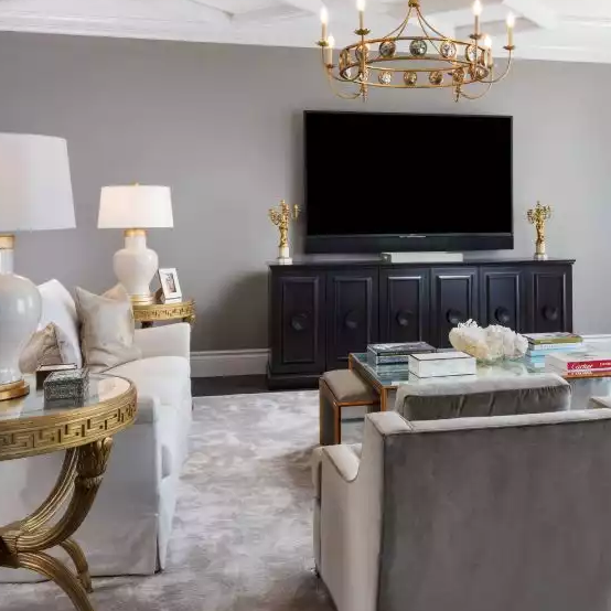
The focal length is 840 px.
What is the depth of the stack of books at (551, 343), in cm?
439.5
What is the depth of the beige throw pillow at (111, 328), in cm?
367.0
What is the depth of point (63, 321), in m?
3.449
